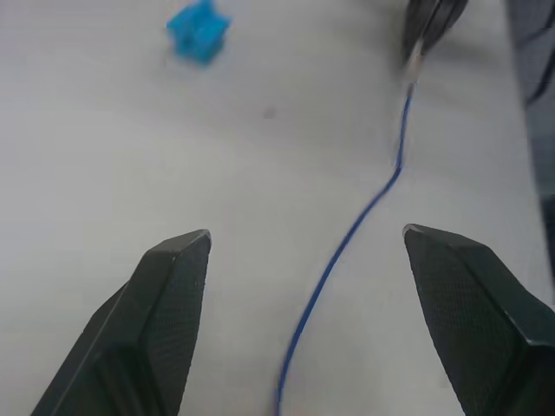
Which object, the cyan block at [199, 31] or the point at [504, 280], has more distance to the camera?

The farther one is the cyan block at [199, 31].

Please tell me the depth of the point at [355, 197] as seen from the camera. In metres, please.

Estimated at 0.188 metres.

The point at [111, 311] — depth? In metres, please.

0.064 metres, roughly.

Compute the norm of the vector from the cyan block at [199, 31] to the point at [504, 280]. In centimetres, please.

Close to 21.5 centimetres.

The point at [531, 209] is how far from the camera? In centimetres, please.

Approximately 19.8 centimetres.

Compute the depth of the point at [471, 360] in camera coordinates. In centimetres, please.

It's about 6.9 centimetres away.

